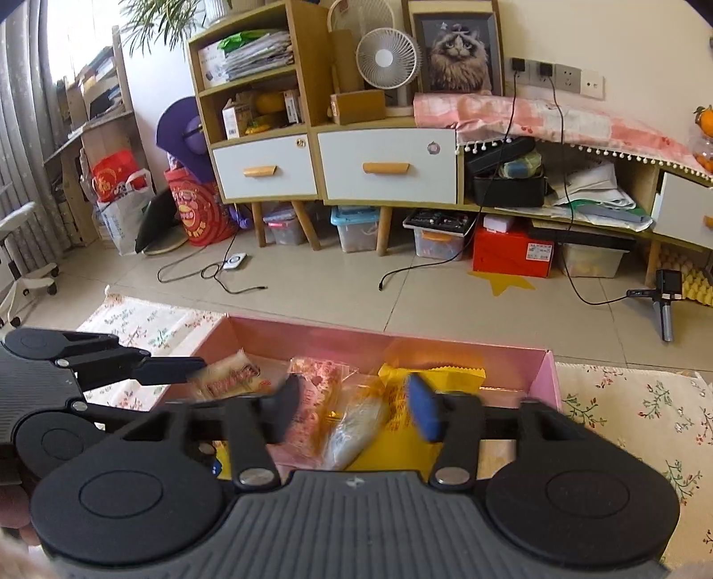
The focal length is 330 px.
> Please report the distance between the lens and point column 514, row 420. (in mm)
Approximately 82 millimetres.
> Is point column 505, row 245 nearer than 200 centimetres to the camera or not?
yes
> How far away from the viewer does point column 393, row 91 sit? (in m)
Roughly 0.811 metres.
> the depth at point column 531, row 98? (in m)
The depth is 0.739 metres.
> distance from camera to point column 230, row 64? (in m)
It's about 0.722 metres away.
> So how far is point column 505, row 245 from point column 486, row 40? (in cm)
Approximately 61.8 centimetres.
